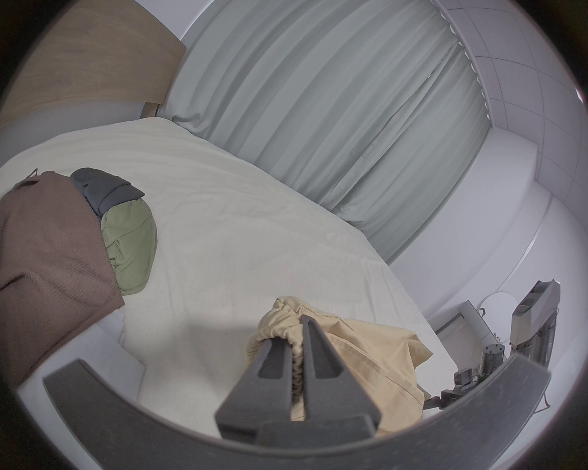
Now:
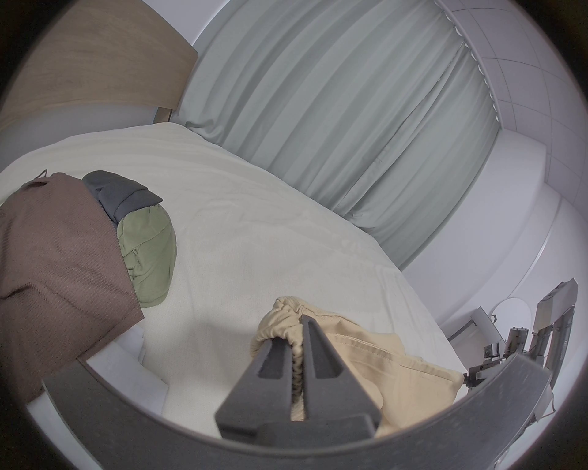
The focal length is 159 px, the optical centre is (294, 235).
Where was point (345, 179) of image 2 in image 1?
[332, 173]
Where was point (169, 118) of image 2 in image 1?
[156, 113]
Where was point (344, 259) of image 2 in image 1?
[327, 251]
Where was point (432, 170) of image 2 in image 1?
[419, 165]
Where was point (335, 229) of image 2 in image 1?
[321, 222]
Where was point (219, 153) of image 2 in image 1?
[205, 147]
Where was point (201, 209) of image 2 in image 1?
[183, 202]
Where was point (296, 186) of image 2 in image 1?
[283, 180]
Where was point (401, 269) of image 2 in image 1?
[389, 263]
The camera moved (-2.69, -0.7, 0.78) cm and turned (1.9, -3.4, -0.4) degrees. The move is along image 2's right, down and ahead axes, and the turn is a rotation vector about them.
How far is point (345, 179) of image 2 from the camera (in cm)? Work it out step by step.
In image 1: (332, 173)
Lens distortion: small
Without the rotation = (332, 173) rotated by (-1.9, 3.4, 0.4) degrees = (342, 178)
Shift in x = 342 − 345 = -3 px, too small to triangulate
Depth ≈ 119.6 cm
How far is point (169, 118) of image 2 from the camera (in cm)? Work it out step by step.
In image 1: (156, 113)
Lens distortion: too large to triangulate
Depth ≈ 67.6 cm
